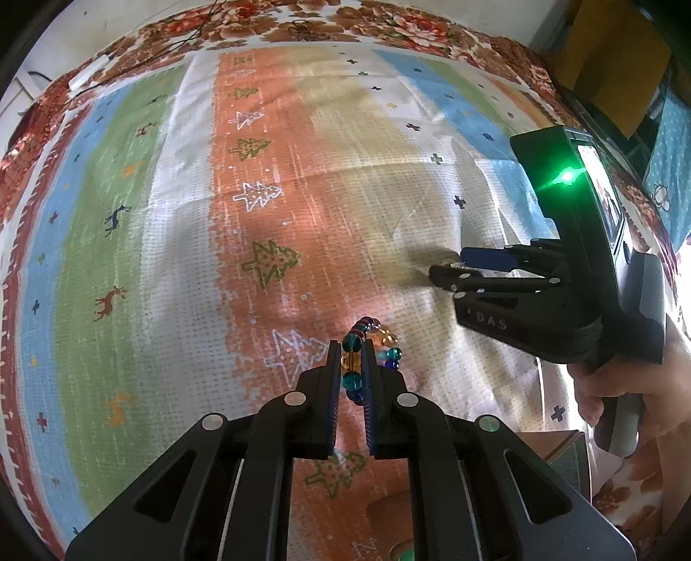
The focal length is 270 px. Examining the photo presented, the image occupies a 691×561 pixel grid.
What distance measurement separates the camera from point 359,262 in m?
0.196

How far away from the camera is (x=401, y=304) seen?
18.8 centimetres

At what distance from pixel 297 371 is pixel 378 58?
0.542 m

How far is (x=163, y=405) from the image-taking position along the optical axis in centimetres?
12.7

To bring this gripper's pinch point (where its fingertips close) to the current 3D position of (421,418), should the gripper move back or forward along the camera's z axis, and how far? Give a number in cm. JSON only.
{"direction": "back", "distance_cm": 6.6}

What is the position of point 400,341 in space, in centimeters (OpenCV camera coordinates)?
(3.4, 3.9, 17.7)

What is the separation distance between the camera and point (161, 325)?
14.7cm

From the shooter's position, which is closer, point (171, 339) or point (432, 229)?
point (171, 339)

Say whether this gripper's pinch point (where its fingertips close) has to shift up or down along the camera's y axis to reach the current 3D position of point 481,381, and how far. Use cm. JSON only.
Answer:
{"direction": "down", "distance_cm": 3.8}

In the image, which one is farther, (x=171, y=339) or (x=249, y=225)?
(x=249, y=225)

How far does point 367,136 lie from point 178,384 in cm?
28.3

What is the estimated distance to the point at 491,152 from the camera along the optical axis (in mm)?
288

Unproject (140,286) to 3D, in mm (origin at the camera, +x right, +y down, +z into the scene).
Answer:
(-156, 1, 152)

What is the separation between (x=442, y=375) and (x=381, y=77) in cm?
42.7

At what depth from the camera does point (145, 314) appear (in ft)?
0.480

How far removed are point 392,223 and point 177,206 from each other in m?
0.186

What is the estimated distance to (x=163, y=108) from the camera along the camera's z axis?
235 mm

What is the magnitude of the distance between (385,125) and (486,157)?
13.5cm

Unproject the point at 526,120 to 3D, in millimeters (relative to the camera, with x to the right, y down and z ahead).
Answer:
(398, -372, 413)

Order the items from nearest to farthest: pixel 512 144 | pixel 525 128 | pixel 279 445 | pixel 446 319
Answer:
pixel 279 445
pixel 512 144
pixel 446 319
pixel 525 128

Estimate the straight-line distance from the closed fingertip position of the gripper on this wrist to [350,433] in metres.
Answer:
0.061

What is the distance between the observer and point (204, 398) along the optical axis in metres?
0.136

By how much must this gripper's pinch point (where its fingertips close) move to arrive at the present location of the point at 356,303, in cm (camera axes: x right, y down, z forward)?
(0.4, -2.2, 5.2)

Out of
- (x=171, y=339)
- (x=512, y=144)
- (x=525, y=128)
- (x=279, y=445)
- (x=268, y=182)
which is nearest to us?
(x=279, y=445)

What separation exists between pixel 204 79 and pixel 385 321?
43.0cm

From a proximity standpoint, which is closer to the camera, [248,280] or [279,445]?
[279,445]

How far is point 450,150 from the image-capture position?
26.9 centimetres
